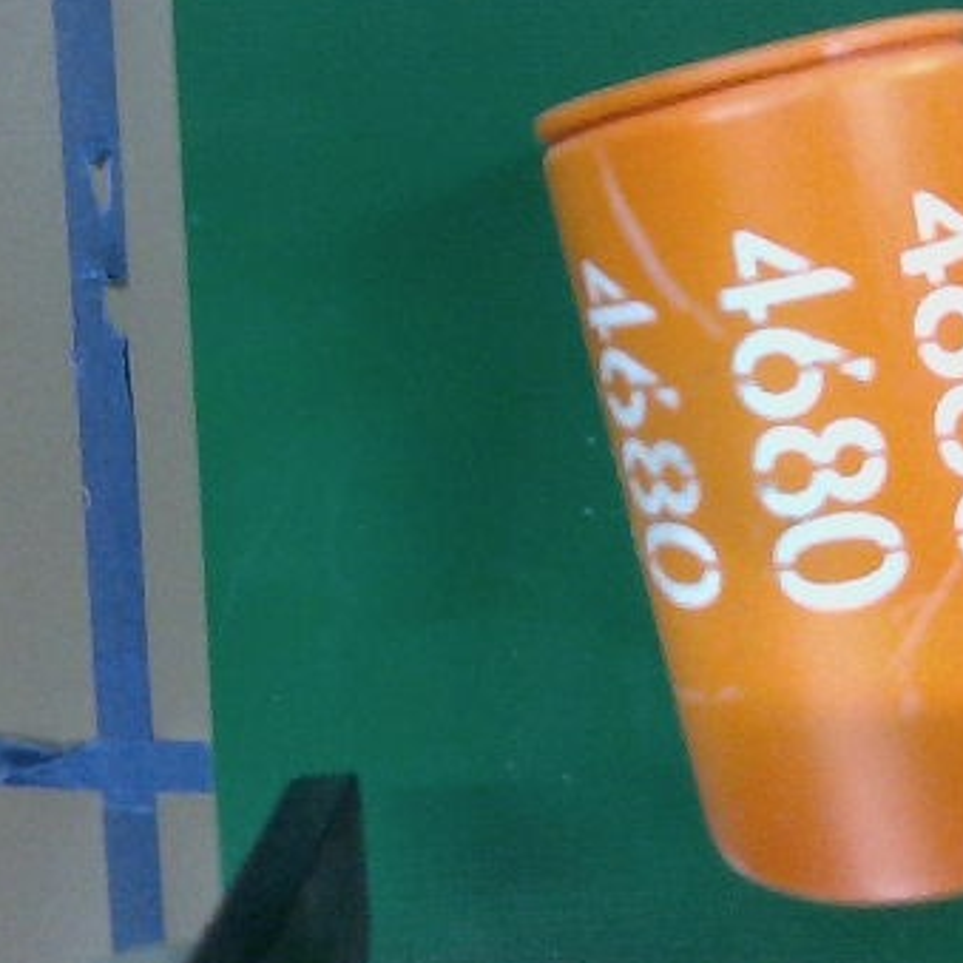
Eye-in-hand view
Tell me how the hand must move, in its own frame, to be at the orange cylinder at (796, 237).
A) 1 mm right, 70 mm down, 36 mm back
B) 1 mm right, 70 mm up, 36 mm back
B
